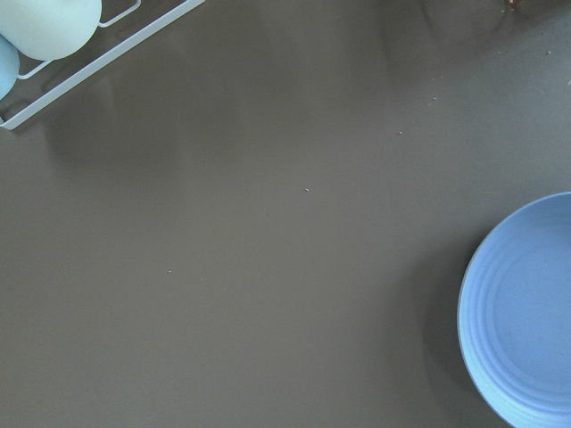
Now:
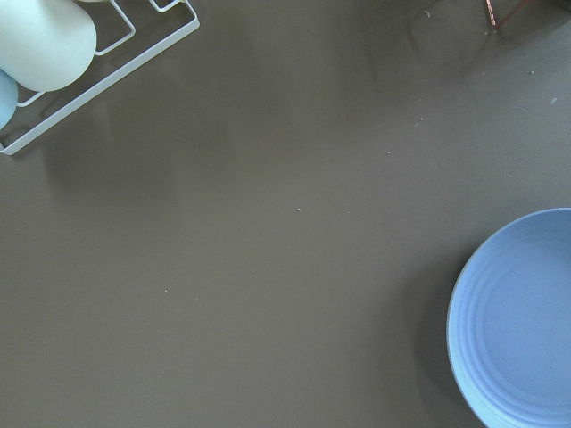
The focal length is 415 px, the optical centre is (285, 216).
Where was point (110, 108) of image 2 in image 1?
[114, 82]
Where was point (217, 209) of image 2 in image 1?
[223, 189]
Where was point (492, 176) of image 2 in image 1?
[506, 159]
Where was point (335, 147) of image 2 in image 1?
[345, 126]
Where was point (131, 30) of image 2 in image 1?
[137, 1]
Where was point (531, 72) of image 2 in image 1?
[548, 52]
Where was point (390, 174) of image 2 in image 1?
[401, 155]
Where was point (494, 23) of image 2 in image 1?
[511, 1]
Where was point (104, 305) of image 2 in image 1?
[107, 285]
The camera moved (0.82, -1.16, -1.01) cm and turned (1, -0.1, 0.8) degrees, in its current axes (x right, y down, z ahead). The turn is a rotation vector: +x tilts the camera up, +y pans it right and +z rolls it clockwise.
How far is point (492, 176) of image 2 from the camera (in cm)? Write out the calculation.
In image 1: (506, 159)
Lens distortion: small
Corrected for the turn = (506, 159) rotated by (-1, 0.1, -0.8) degrees = (506, 163)
Disparity in x = 506 - 492 = 14 px
Pixels from centre = 506 - 285 = 221 px
Depth = (focal length * move right - pixels from centre * move ahead) / disparity = (415 * 0.82 - 221 * (-1.01)) / 14 = (340.3 - (-223.21)) / 14 = 563.51 / 14 = 40.3 cm
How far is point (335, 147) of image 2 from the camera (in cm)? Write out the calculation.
In image 1: (345, 126)
Lens distortion: small
Corrected for the turn = (345, 126) rotated by (-1, 0.1, -0.8) degrees = (344, 133)
Disparity in y = 133 - 147 = -14 px
Pixels from centre = 133 - 216 = -83 px
Depth = (focal length * move down - pixels from centre * move ahead) / disparity = (415 * (-1.16) - (-83) * (-1.01)) / (-14) = (-481.4 - 83.83) / (-14) = -565.23 / (-14) = 40.4 cm
